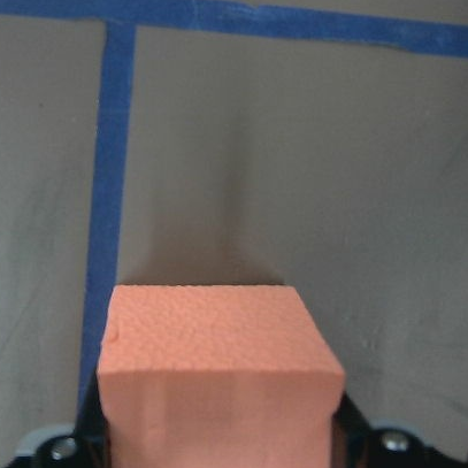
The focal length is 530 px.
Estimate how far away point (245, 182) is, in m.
0.173
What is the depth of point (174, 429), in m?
0.123
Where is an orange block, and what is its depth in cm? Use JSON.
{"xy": [221, 378], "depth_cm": 12.6}
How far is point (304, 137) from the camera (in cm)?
17.2
